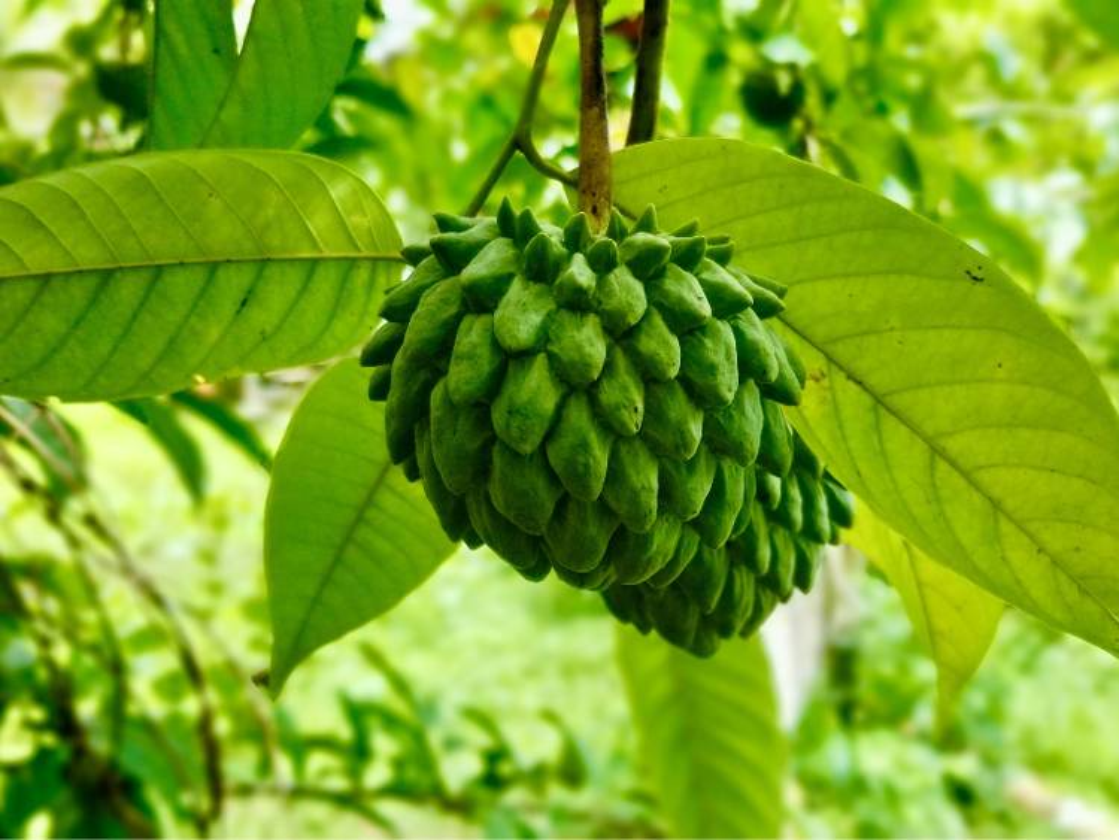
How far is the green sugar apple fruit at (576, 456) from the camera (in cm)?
31.5
